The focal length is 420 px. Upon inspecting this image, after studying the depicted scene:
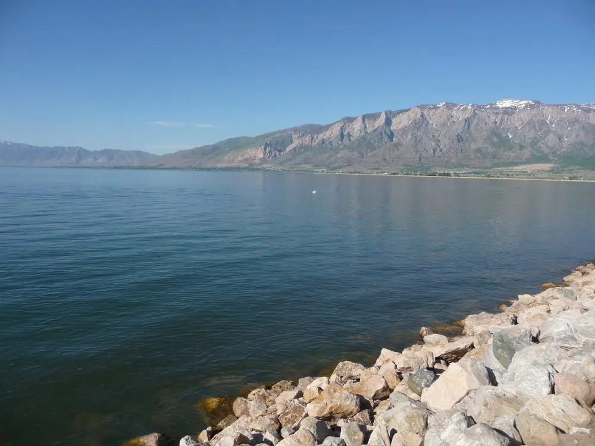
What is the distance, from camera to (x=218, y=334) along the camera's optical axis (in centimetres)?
2358

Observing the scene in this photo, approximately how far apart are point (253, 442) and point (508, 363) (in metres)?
8.75

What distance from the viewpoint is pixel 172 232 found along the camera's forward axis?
176 feet

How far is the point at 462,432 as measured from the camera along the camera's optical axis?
385 inches

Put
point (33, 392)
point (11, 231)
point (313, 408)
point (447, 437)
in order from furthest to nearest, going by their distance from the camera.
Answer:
point (11, 231) → point (33, 392) → point (313, 408) → point (447, 437)

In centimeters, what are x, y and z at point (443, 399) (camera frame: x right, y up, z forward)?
(442, -534, 1280)

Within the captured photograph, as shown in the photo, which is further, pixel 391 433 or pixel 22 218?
pixel 22 218

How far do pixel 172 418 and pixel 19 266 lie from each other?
2633 cm

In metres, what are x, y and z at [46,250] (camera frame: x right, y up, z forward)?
(-24.19, -2.67, 40.81)

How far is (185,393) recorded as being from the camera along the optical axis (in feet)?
58.2

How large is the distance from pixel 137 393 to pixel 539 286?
3190 cm

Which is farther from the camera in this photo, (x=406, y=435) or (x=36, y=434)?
(x=36, y=434)

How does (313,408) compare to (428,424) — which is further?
(313,408)

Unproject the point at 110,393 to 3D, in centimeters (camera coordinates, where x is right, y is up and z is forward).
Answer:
(-782, -713, 1769)

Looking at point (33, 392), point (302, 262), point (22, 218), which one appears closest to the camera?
point (33, 392)

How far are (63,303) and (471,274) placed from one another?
3243cm

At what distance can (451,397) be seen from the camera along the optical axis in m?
12.6

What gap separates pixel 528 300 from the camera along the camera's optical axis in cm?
2828

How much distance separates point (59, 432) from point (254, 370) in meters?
7.97

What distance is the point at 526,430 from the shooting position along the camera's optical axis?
32.2 ft

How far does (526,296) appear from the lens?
28.8 m

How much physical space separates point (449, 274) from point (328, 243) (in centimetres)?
1597

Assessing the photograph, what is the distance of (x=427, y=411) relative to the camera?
39.3 feet
